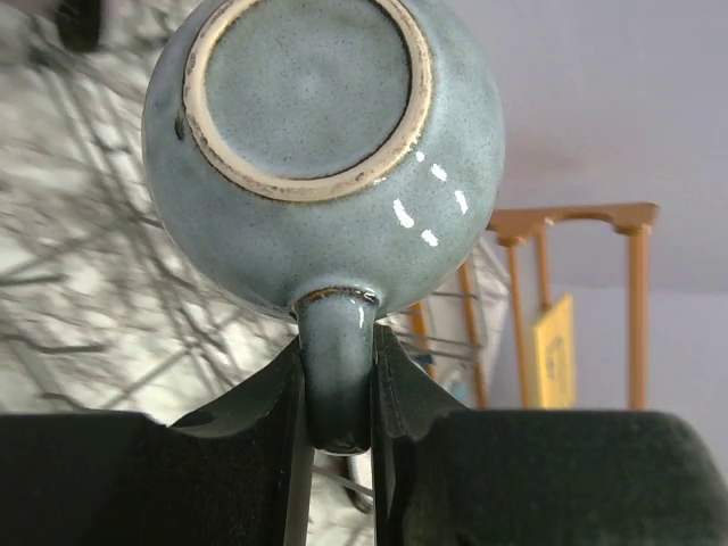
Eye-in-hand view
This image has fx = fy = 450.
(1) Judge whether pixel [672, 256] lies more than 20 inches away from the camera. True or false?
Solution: True.
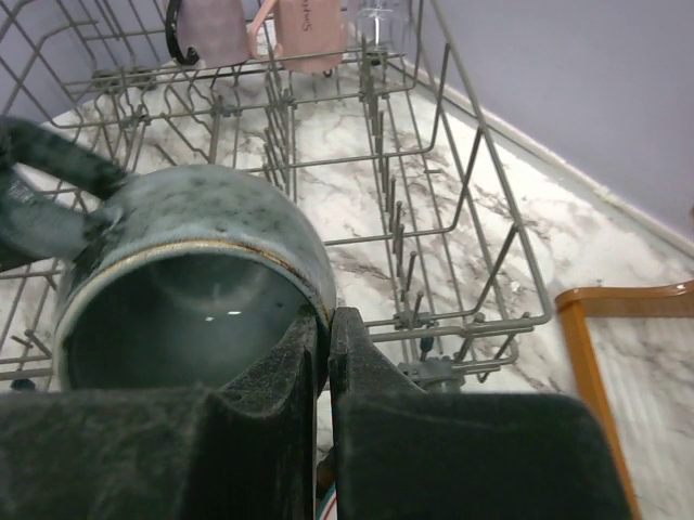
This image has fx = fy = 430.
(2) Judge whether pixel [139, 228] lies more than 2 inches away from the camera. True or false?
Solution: True.
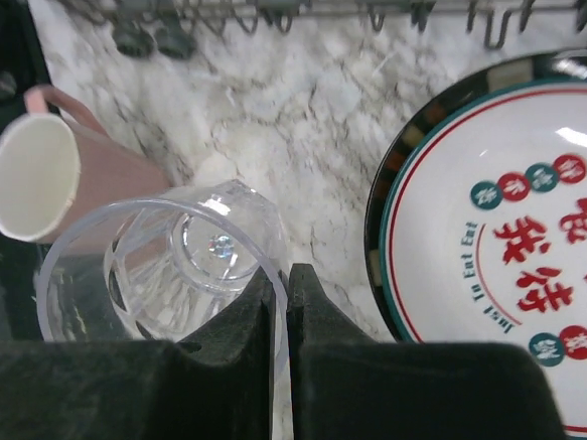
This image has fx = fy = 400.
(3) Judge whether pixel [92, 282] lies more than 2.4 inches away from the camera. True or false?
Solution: True.
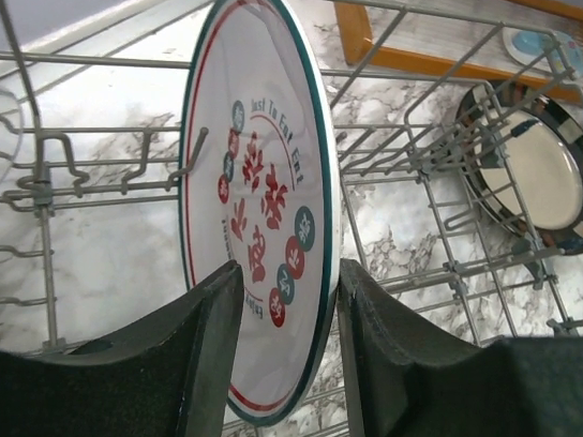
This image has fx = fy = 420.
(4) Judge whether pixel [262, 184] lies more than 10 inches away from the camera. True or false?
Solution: False.
